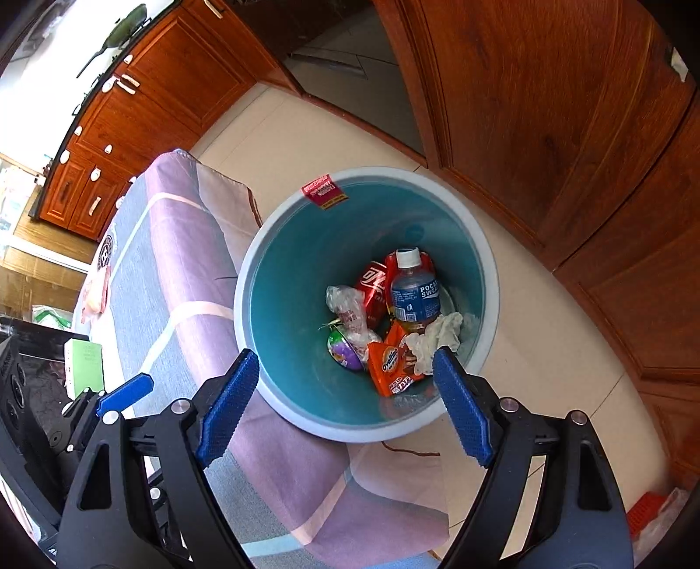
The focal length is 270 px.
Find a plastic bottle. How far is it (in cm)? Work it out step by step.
Position in the image: (414, 287)
Opposite edges: (412, 248), (417, 331)
Apparent size = √((417 - 412)² + (331 - 248)²) = 83 px
Actual size ≈ 10.7 cm
Depth = focal length × actual size / apparent size = 270 × 10.7 / 83 = 34.8 cm
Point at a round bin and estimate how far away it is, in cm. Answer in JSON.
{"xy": [305, 250], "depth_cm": 30.2}
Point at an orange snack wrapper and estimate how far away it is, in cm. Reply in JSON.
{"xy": [392, 362], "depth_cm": 31.1}
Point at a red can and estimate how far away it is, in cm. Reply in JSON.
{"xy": [372, 279], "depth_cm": 37.6}
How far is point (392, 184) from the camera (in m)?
0.228
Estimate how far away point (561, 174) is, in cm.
23.7
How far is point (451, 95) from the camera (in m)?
0.298
